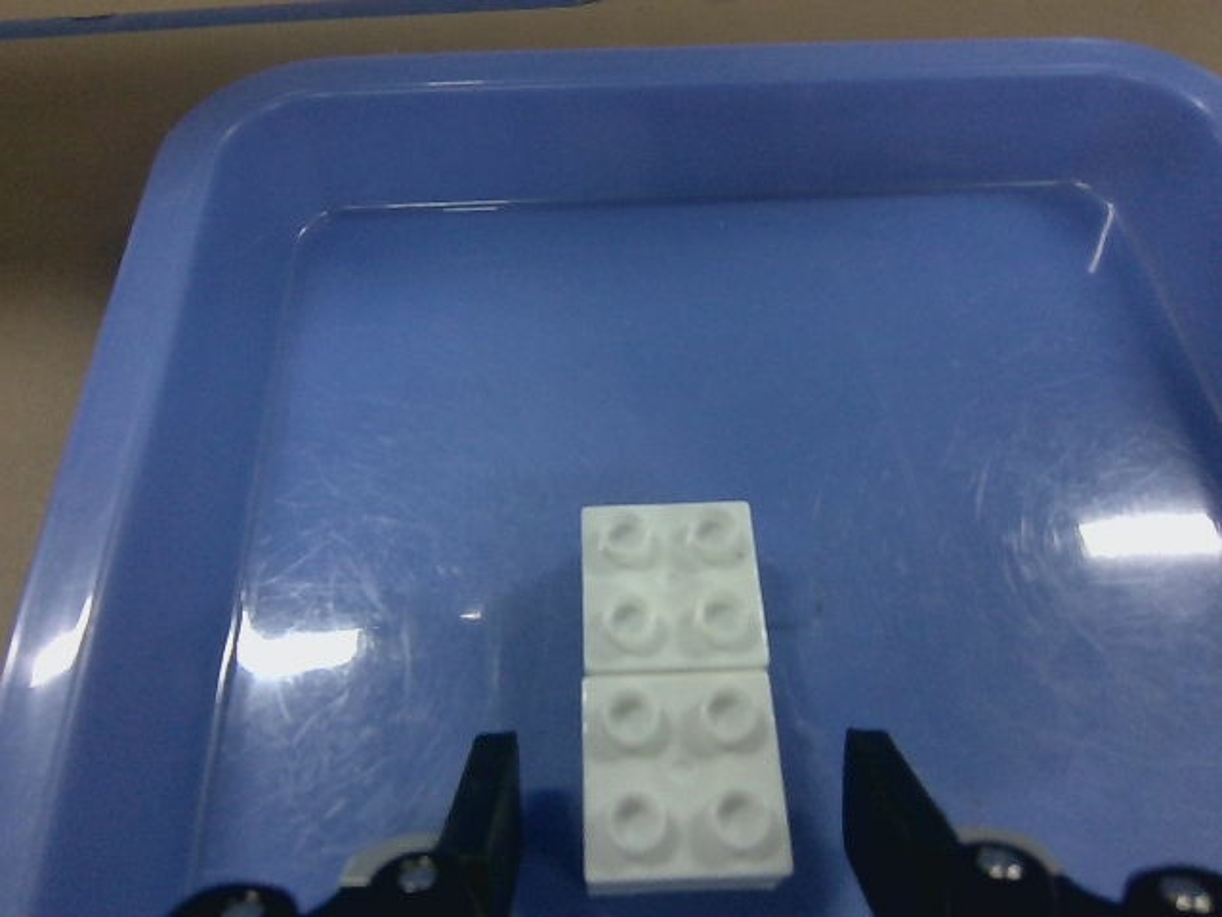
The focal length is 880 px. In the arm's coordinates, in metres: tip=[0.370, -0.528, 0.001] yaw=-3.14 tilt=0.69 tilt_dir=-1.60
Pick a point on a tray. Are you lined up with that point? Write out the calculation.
Tray: pixel (888, 295)
Where the gripper would land if lowered vertically: (682, 784)
Gap right in the picture ≈ 0.058 m
Gap up in the picture ≈ 0.118 m
Picture right, in the arm's axes = (cos(yaw), sin(yaw)) = (cos(-3.14), sin(-3.14)) = (-1.000, -0.002)
Picture up, in the arm's axes = (-sin(yaw), cos(yaw)) = (0.002, -1.000)
Move = gap right × picture right + gap up × picture up = 0.058 × (-1.000, -0.002) + 0.118 × (0.002, -1.000) = (-0.058, -0.118) m
New position = tip + move = (0.370, -0.528) + (-0.058, -0.118) = (0.312, -0.646) m
Distance to move = √((-0.058)² + (-0.118)²) = 0.131 m
Lined up (within 0.02 m)? 0.131 ≥ 0.02, so no
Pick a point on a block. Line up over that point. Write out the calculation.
Block: pixel (673, 602)
Where the gripper would land if lowered vertically: (682, 784)
Gap right in the picture ≈ -0.002 m
Gap up in the picture ≈ 0.027 m
Picture right, in the arm's axes = (cos(yaw), sin(yaw)) = (cos(-3.14), sin(-3.14)) = (-1.000, -0.002)
Picture up, in the arm's axes = (-sin(yaw), cos(yaw)) = (0.002, -1.000)
Move = gap right × picture right + gap up × picture up = -0.002 × (-1.000, -0.002) + 0.027 × (0.002, -1.000) = (0.002, -0.027) m
New position = tip + move = (0.370, -0.528) + (0.002, -0.027) = (0.372, -0.555) m
Distance to move = √(0.002² + (-0.027)²) = 0.027 m
Already lined up (within 0.02 m)? 0.027 ≥ 0.02, so no
